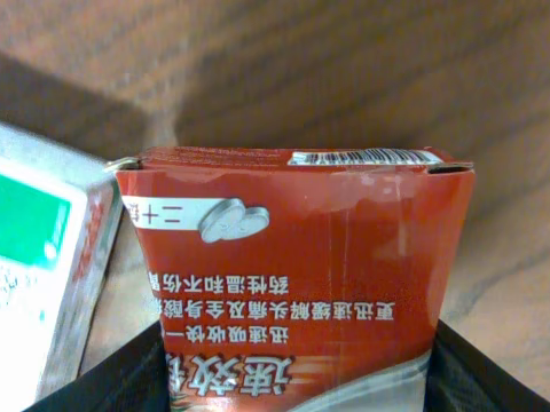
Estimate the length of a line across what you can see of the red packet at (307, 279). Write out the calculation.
True size ≈ 5.6 cm
Opposite edges: (148, 279), (445, 280)
Size in the image = √((445 − 148)² + (280 − 279)²) = 297 px
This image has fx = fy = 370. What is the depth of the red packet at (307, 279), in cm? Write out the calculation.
Distance = focal length × true size ÷ size in the image = 370 × 5.6 ÷ 297 = 7.0 cm
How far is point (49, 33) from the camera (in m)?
0.098
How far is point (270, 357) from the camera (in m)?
0.071
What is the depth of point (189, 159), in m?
0.068
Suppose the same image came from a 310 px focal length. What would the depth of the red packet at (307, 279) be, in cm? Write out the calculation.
Distance = focal length × true size ÷ size in the image = 310 × 5.6 ÷ 297 = 5.8 cm
